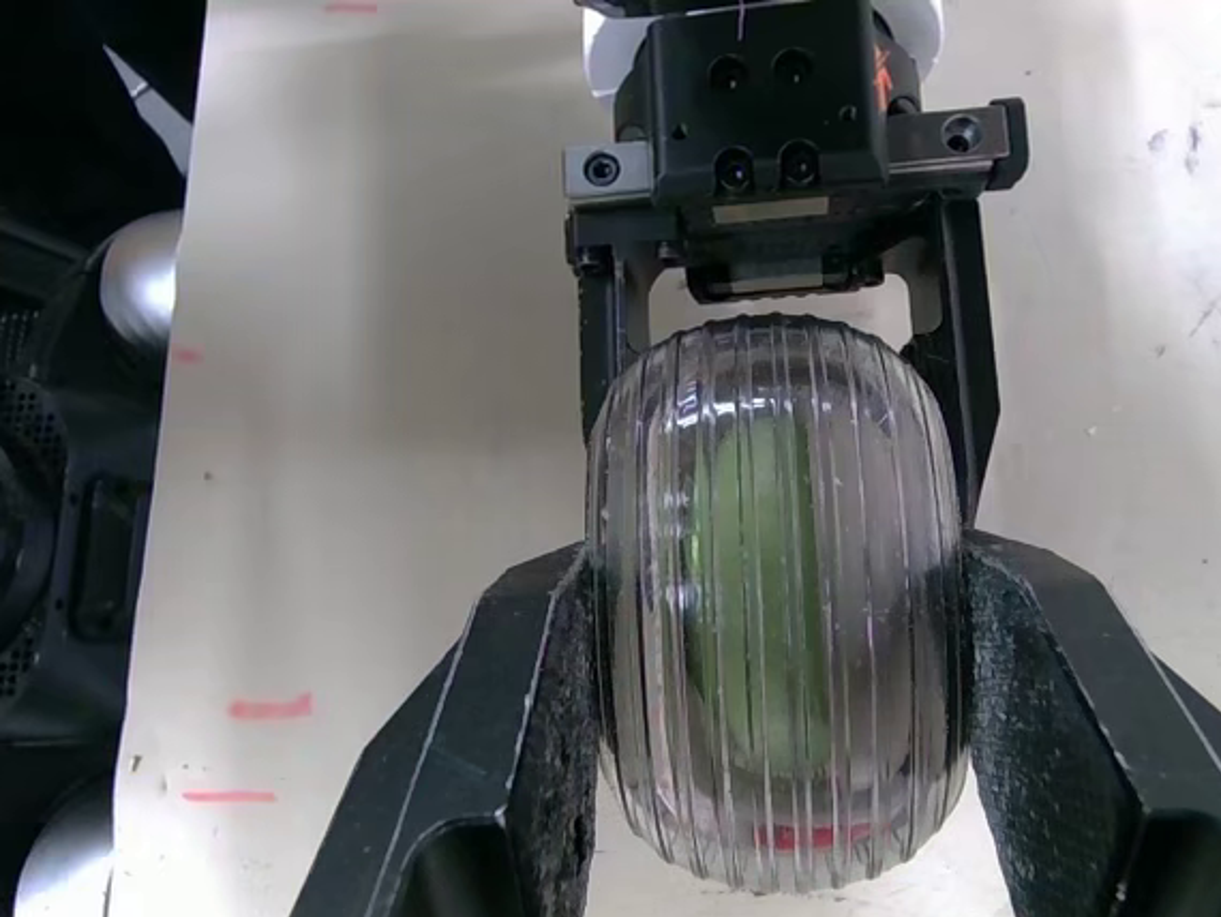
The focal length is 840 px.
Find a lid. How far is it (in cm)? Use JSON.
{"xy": [770, 620], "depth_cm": 8.2}
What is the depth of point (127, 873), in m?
0.193
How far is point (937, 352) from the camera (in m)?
0.132
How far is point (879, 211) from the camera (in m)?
0.127
